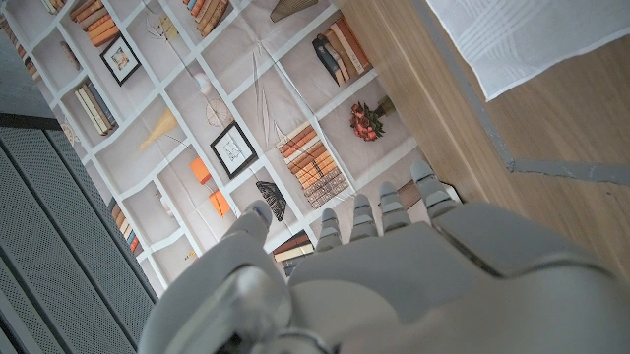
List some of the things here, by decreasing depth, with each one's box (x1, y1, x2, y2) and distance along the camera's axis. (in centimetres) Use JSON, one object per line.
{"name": "gray perforated metal panel", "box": [45, 131, 158, 303], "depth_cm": 130.0}
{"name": "gray perforated metal panel", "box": [0, 129, 154, 345], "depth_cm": 116.1}

